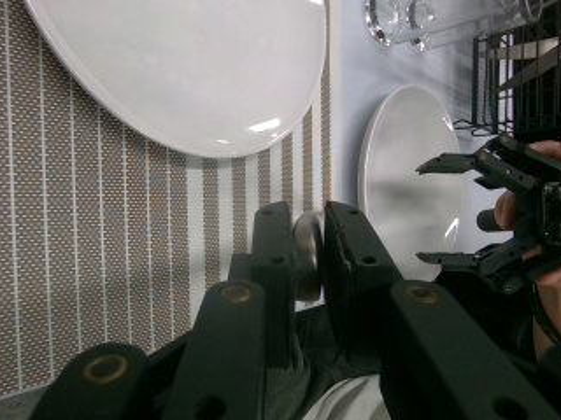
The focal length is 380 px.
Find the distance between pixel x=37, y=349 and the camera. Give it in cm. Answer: 17.4 centimeters
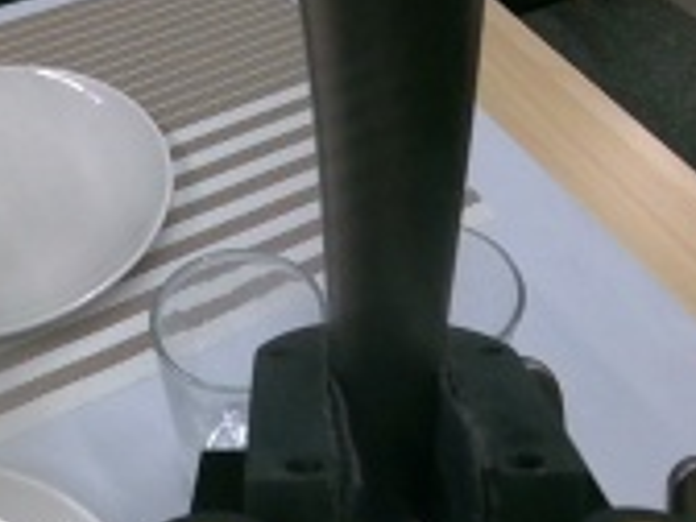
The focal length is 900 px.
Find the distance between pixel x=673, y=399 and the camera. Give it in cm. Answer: 43.1 centimeters
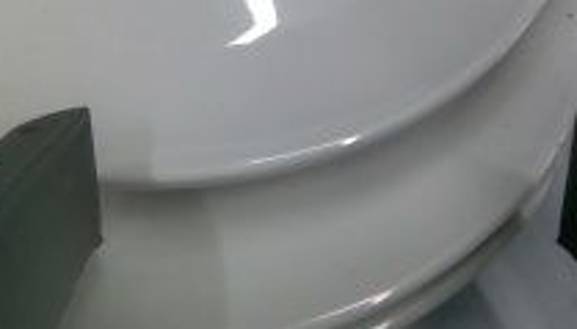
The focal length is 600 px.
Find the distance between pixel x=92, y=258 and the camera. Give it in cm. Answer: 9.0 centimeters
